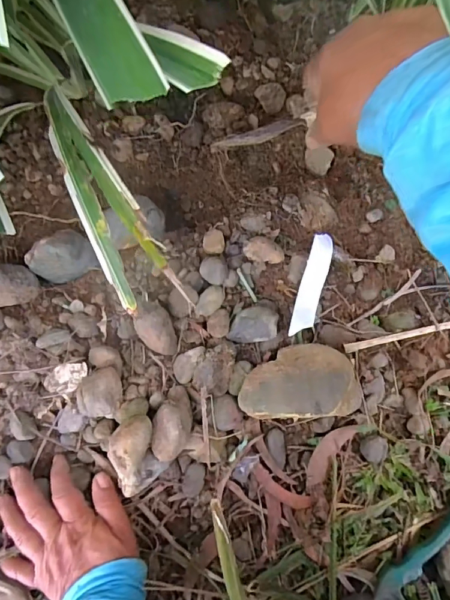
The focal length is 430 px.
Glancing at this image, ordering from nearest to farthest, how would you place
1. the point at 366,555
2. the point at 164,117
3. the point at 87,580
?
the point at 87,580 < the point at 366,555 < the point at 164,117

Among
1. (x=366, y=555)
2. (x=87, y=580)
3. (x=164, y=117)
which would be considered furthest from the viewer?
(x=164, y=117)

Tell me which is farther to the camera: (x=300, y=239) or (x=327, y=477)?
(x=300, y=239)

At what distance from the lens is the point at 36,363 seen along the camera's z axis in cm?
45.0

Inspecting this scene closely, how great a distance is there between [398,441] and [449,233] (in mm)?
280

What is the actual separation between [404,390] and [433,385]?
30 millimetres

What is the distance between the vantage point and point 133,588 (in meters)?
0.380

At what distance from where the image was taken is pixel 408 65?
247 mm

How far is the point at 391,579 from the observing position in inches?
15.89

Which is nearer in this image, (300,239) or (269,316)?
(269,316)

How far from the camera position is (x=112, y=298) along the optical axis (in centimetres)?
47.8

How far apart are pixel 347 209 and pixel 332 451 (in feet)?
0.881

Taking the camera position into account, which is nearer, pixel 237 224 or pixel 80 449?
pixel 80 449

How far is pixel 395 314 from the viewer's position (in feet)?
1.549

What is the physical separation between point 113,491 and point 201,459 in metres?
0.092

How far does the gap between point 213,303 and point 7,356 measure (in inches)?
8.88

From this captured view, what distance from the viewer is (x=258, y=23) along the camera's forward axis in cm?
51.6

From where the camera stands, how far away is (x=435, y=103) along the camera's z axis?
0.744ft

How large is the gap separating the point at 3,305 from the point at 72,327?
8.7 centimetres

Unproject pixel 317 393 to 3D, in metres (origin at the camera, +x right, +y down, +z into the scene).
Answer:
(0.087, 0.088, 0.402)

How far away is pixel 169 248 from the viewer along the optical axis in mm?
489

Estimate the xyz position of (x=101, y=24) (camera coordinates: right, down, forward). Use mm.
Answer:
(-53, -119, 185)

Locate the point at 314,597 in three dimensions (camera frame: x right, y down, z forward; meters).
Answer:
(0.088, 0.292, 0.419)
